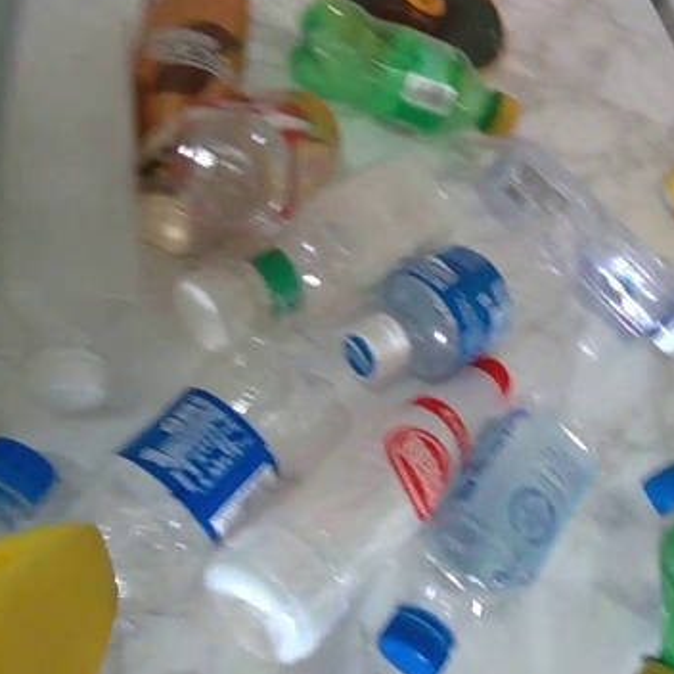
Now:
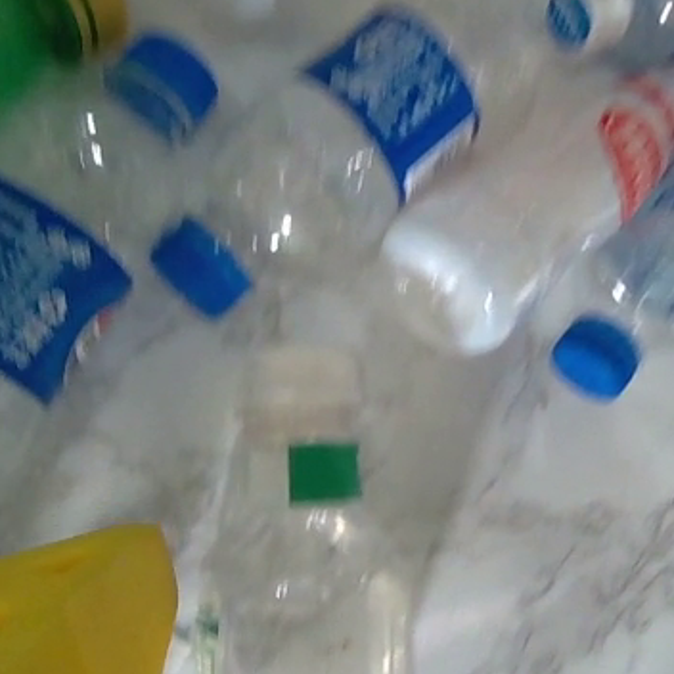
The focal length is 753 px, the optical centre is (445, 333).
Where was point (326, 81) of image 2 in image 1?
[136, 459]
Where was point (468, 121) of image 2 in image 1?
[264, 466]
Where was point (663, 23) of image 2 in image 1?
[439, 346]
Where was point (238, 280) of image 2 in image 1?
hidden
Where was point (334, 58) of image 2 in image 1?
[146, 437]
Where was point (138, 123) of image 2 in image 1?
out of view
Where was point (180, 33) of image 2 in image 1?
[33, 423]
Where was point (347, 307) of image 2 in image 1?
[186, 632]
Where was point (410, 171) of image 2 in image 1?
[215, 517]
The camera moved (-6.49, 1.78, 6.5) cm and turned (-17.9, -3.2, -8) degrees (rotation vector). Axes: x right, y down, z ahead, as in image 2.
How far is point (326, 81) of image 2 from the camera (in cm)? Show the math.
In image 1: (136, 459)
Lens distortion: small
Without the rotation = (136, 459) rotated by (17.9, 3.2, 8) degrees = (185, 181)
Parallax in x = 185 - 326 = -141 px
Pixels from centre = 185 - 445 = -260 px
Depth = (focal length · move right - pixels from centre · move ahead) / parallax = (753 · (-6.49) - (-260) · 6.5) / (-141) = (-4886.97 - (-1690)) / (-141) = -3196.97 / (-141) = 22.7 cm
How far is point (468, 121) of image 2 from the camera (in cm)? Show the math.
In image 1: (264, 466)
Lens distortion: small
Without the rotation = (264, 466) rotated by (17.9, 3.2, 8) degrees = (308, 206)
Parallax in x = 308 - 468 = -160 px
Pixels from centre = 308 - 445 = -137 px
Depth = (focal length · move right - pixels from centre · move ahead) / parallax = (753 · (-6.49) - (-137) · 6.5) / (-160) = (-4886.97 - (-890.5)) / (-160) = -3996.47 / (-160) = 25.0 cm
